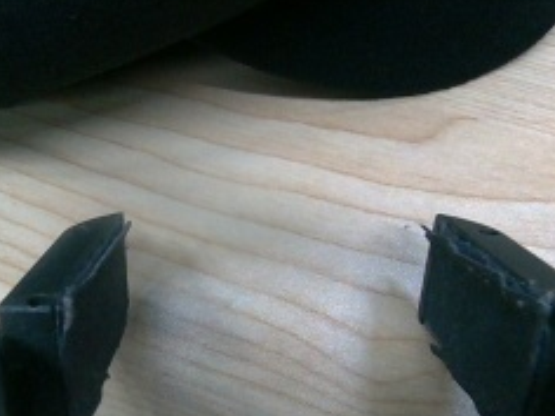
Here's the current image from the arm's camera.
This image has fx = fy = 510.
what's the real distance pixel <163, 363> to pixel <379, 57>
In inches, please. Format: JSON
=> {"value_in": 3.8}
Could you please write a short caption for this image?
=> Gripper jaws over a wood-grain surface.
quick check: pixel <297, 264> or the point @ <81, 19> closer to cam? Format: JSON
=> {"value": "point @ <81, 19>"}
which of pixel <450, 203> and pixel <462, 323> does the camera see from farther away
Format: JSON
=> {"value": "pixel <450, 203>"}
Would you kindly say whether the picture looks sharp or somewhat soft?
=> Somewhat soft and grainy.
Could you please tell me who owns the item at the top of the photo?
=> Sorry, the photo can't show that.
